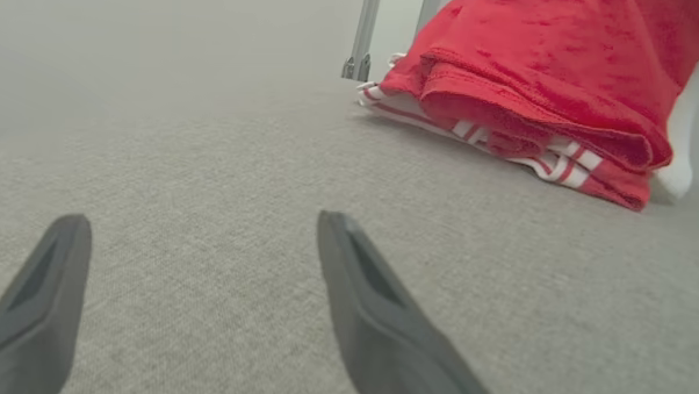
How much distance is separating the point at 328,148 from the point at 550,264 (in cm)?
14.0

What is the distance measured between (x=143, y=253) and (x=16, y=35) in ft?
1.578

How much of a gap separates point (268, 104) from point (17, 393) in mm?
370

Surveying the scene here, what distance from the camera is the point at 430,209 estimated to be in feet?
0.987

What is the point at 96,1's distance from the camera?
613 millimetres

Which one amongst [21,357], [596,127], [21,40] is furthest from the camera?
[21,40]

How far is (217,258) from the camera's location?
0.205 m

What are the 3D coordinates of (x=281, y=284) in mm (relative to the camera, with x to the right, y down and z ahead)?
(-24, 31, 200)

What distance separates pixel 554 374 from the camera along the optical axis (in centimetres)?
20.2

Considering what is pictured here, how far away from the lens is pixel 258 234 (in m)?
0.230

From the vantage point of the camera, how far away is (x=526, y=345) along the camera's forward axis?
0.697 feet

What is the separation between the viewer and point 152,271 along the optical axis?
18.6 centimetres

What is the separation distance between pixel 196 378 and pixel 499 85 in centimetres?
27.8

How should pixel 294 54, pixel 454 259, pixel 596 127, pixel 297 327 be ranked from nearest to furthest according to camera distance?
pixel 297 327 < pixel 454 259 < pixel 596 127 < pixel 294 54

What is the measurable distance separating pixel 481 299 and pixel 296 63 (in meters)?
0.868

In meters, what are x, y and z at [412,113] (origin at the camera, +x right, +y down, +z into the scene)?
(0.042, -0.058, 0.416)

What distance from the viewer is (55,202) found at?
0.705 feet

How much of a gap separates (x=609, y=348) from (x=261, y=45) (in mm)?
803

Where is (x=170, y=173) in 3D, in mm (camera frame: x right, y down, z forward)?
(-87, -11, 267)

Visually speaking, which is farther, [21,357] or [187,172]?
[187,172]

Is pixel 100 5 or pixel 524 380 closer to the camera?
pixel 524 380

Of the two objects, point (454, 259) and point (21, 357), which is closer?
point (21, 357)

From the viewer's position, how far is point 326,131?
38.3 centimetres
